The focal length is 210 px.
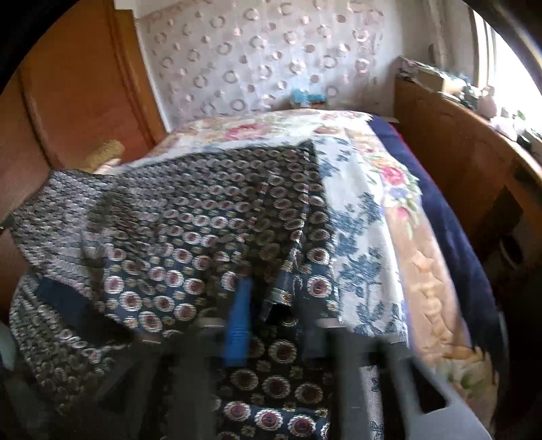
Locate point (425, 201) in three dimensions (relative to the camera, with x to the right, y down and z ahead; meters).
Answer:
(0.526, -0.101, 0.557)

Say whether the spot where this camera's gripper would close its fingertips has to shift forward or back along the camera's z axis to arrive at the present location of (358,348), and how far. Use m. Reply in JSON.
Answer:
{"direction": "back", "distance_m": 0.070}

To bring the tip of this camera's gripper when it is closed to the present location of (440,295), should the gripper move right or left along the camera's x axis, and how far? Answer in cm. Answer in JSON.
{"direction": "right", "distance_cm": 41.2}

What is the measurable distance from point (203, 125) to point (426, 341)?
1628 millimetres

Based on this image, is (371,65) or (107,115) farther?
(371,65)

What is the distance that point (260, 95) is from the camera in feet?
5.519

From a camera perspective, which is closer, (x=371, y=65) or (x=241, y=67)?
(x=371, y=65)

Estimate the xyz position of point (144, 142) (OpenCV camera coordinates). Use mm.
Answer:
(-831, -601, 1140)

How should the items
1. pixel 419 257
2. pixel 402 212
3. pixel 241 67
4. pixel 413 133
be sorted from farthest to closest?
pixel 241 67 > pixel 413 133 > pixel 402 212 > pixel 419 257

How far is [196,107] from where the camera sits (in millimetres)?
1809

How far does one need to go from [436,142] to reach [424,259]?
3.488ft

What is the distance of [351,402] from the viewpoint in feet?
0.123

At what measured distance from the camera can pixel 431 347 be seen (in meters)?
0.291

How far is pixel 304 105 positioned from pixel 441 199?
140.4 centimetres

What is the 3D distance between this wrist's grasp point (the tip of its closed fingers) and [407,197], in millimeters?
665

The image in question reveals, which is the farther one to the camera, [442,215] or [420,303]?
[442,215]

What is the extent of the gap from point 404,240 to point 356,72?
169.2 cm

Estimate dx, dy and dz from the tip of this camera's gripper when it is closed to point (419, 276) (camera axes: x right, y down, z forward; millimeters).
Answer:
(378, 75, 295)

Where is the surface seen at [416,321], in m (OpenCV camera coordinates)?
(0.330, 0.201, 0.355)

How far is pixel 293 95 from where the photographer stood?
1.597 meters

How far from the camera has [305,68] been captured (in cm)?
142.5

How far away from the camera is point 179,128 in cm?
133.4

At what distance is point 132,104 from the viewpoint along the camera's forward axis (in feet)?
3.109

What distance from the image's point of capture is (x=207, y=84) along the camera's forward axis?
1613mm

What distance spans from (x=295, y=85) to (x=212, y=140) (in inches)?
42.33

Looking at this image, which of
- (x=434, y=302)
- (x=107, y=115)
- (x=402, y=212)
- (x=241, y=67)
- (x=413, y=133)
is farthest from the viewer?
(x=241, y=67)

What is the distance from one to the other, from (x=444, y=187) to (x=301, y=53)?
1.547 meters
